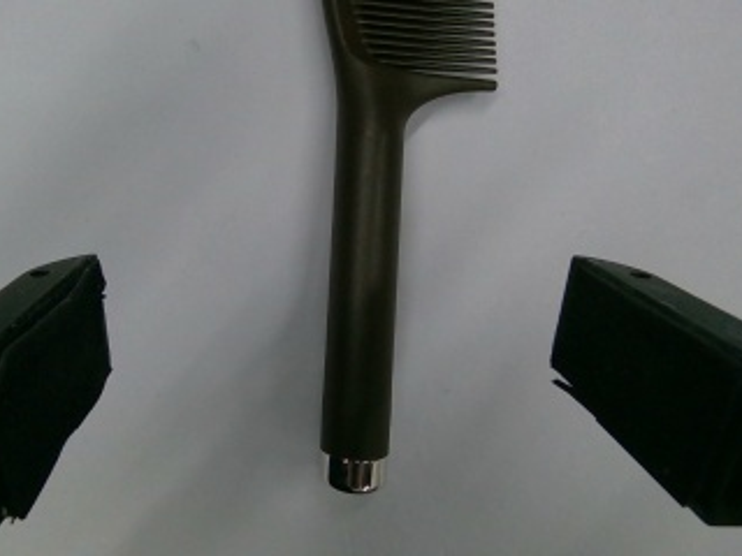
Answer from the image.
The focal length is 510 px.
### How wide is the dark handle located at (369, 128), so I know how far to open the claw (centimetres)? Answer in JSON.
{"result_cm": 1.7}

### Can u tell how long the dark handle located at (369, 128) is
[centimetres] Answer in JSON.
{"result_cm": 9.4}

